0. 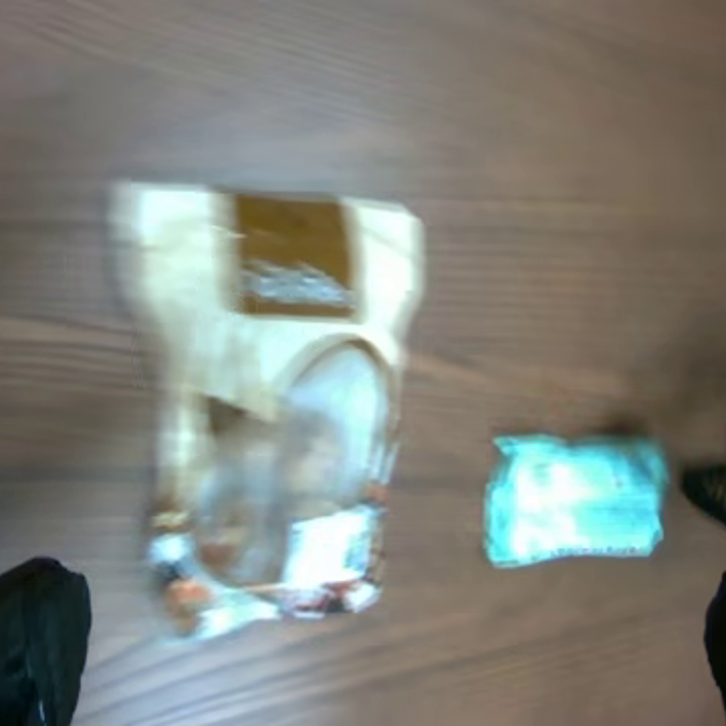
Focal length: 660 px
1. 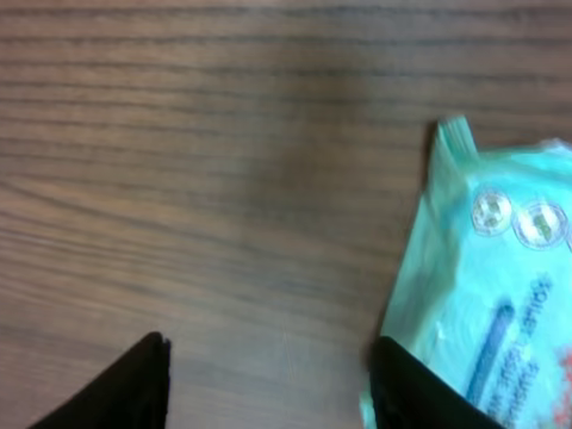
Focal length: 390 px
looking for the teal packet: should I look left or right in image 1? right
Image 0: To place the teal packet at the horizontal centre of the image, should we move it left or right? left
